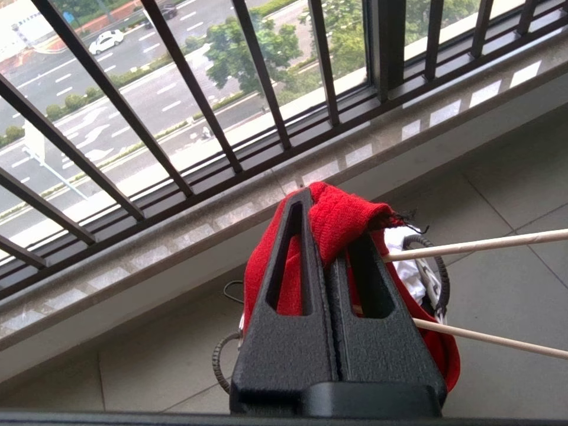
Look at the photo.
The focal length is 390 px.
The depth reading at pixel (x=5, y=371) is 102 centimetres.
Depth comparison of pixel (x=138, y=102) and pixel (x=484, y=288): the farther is pixel (x=484, y=288).
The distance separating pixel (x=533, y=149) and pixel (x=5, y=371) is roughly 162 centimetres.
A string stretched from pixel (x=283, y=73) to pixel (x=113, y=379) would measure 94 centimetres.
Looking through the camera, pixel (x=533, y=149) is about 114 centimetres away.
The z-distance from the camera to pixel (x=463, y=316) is 95 centimetres.
